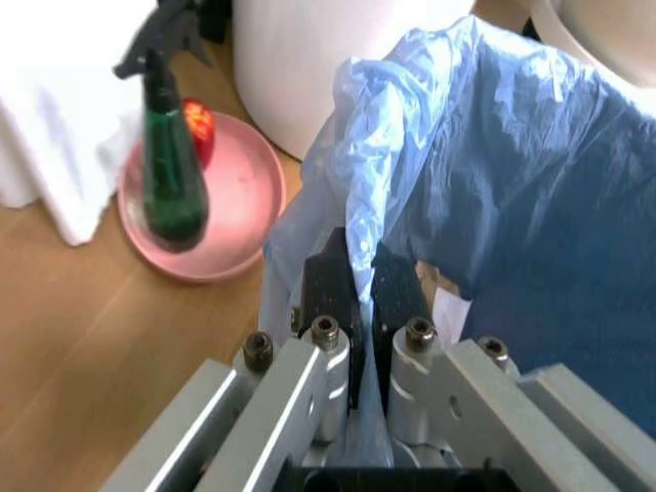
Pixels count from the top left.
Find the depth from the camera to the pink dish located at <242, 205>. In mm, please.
463 mm.

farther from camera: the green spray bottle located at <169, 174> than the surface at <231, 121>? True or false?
False.

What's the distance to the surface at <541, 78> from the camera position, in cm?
16.3 cm.

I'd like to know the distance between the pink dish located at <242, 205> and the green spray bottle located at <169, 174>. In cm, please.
12.5 cm.

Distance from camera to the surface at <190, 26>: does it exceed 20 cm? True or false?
True.

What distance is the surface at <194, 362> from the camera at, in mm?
381 mm.

